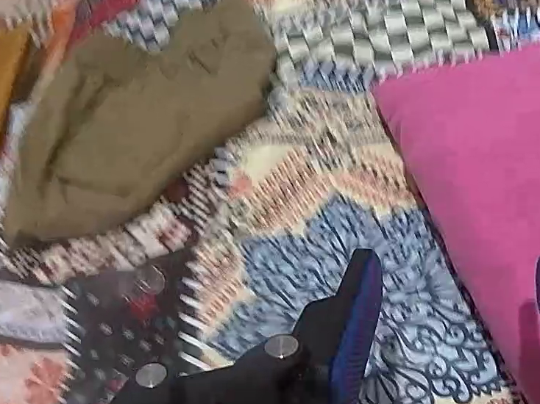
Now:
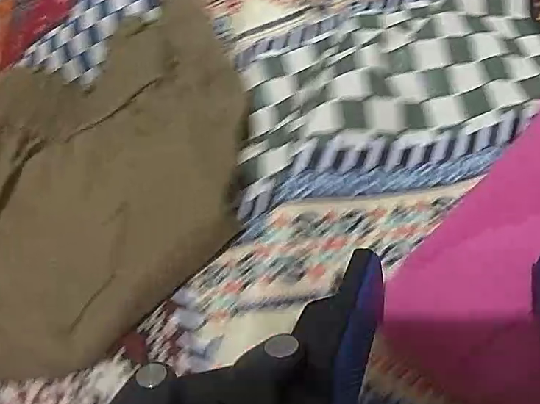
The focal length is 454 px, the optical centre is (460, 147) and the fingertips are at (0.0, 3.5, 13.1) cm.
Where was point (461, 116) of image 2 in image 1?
[412, 57]
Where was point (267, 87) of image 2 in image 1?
[289, 47]
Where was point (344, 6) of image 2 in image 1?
out of view
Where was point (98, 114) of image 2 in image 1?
[165, 64]
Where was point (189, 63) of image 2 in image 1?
[236, 34]
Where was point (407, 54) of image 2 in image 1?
[379, 24]
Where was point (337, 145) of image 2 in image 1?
[331, 66]
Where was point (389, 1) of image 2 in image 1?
out of view
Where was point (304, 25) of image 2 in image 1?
[316, 10]
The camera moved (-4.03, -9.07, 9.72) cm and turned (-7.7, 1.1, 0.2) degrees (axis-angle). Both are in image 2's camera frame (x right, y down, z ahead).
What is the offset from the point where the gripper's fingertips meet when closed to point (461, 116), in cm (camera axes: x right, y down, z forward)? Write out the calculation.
In image 1: (412, 57)
Lens distortion: small
Without the rotation = (412, 57) rotated by (7.7, -1.1, -0.2) degrees = (401, -9)
Disparity in y = -9 - 116 = -125 px
Pixels from centre = -9 - 147 = -156 px
Depth = (focal length · move down - pixels from centre · move ahead) / disparity = (454 · (-9.07) - (-156) · 9.72) / (-125) = (-4117.78 - (-1516.32)) / (-125) = -2601.46 / (-125) = 20.8 cm
Right of the camera = (x - centre x) · depth / focal length = (461 - 460) · 20.8 / 454 = 0.0 cm
Down from the camera = (y - centre y) · depth / focal length = (116 - 147) · 20.8 / 454 = -1.4 cm
Offset = (right, down, depth) - fingertips = (0.0, -1.4, 20.8) - (0.0, 3.5, 13.1) = (0.0, -4.9, 7.7) cm
Between the fingers? no
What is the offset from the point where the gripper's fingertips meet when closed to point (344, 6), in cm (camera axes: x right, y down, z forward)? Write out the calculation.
In image 1: out of view, so can't triangulate
Estimated depth ≈ 23.7 cm
Right of the camera ≈ -6.4 cm
Down from the camera ≈ -7.9 cm
Offset = (right, down, depth) - fingertips = (-6.4, -7.9, 23.7) - (0.0, 3.5, 13.1) = (-6.4, -11.4, 10.6) cm
Between the fingers? no
